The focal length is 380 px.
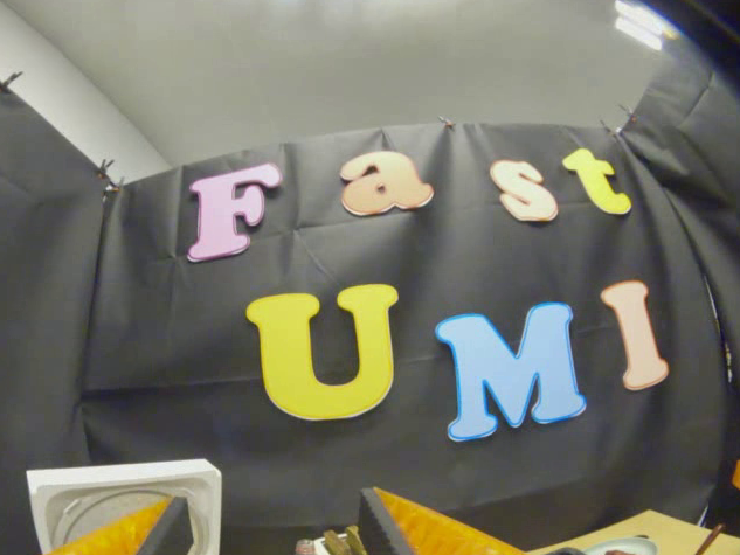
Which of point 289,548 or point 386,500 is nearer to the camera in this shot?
point 386,500

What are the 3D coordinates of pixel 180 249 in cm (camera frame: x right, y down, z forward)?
(-56.7, -11.3, 103.0)

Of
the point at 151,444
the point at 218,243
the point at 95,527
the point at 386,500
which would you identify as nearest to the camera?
the point at 386,500

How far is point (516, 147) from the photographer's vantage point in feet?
3.613

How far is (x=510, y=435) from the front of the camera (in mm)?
738

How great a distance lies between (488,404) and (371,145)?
3.012 feet

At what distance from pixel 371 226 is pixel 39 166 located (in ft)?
3.426

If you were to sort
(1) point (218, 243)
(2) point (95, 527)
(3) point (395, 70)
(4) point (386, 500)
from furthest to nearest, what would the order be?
(3) point (395, 70) → (1) point (218, 243) → (2) point (95, 527) → (4) point (386, 500)

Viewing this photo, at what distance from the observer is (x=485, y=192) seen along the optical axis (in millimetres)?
1021

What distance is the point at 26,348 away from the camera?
62.8 cm

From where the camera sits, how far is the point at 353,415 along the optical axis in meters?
0.769

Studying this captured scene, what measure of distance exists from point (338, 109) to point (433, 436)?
8.348ft

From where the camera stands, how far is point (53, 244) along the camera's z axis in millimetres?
828

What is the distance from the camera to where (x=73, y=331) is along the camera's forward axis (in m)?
0.853

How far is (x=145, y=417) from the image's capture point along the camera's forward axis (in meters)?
0.766

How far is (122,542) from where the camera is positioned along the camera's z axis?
6.9cm

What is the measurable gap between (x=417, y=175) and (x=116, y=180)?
123.2cm

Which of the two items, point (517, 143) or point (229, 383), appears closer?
point (229, 383)

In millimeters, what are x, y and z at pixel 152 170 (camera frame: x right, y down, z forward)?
(-1749, -1123, 2673)

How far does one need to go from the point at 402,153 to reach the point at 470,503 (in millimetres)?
1088

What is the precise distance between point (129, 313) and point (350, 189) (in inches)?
30.63

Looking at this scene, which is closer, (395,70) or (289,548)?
(289,548)

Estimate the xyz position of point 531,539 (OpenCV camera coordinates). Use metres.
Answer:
(0.455, 0.658, 0.630)
